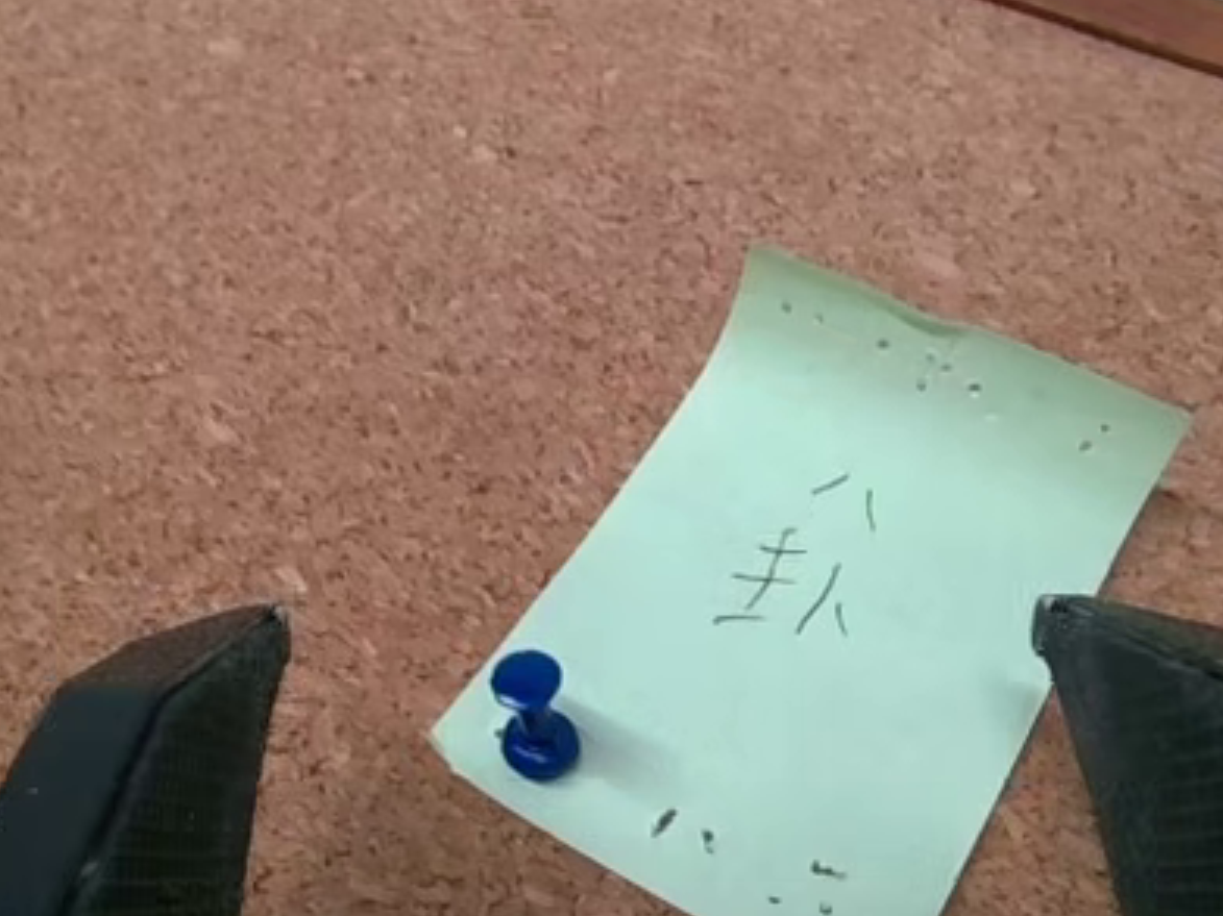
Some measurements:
If the aim is to nudge the blue pushpin at 539,742 so it ends up further from the pale green paper note at 830,733, should the gripper contact the blue pushpin at 539,742 on its left or right side from the camera's perspective?
[a] right
[b] left
a

Which sideways nudge to the blue pushpin at 539,742 is the risky one with the pale green paper note at 830,733 nearby, left or right from the camera's view?
[a] left
[b] right
b

